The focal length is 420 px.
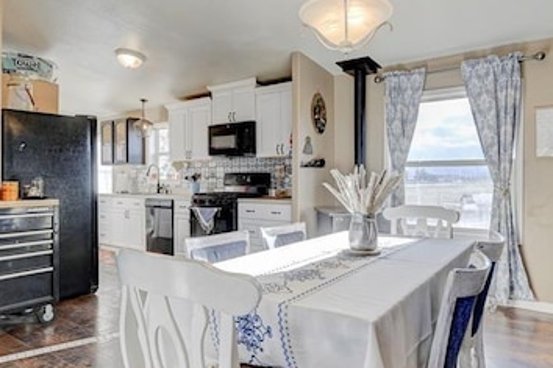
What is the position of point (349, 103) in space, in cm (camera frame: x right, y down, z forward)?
(82, -91, 479)

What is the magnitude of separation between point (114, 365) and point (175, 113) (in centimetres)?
410

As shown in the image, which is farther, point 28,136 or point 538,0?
point 28,136

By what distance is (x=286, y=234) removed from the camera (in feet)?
8.61

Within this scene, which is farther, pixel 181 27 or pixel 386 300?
pixel 181 27

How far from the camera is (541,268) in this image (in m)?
3.61

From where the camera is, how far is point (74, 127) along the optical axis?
397 centimetres

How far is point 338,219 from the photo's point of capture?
4115 millimetres

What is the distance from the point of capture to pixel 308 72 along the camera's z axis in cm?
449

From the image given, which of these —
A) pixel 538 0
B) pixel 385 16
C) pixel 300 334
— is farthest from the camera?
pixel 538 0

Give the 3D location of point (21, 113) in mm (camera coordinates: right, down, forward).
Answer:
(-2224, -614, 3653)

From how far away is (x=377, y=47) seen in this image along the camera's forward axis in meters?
4.02

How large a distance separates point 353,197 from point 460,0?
200cm

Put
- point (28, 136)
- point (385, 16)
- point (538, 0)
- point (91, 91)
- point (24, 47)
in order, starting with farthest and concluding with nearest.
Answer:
point (91, 91) → point (24, 47) → point (28, 136) → point (538, 0) → point (385, 16)

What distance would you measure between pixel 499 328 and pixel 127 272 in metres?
3.06

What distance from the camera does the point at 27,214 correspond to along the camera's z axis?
10.5 ft

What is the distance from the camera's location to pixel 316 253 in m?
2.12

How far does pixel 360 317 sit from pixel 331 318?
0.09 metres

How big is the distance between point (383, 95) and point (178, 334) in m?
3.85

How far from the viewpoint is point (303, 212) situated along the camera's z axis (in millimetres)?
4407

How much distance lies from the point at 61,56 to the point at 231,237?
413 centimetres

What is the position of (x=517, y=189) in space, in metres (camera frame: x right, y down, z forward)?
(2.12, 0.05, 3.71)

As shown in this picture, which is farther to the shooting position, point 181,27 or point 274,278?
point 181,27
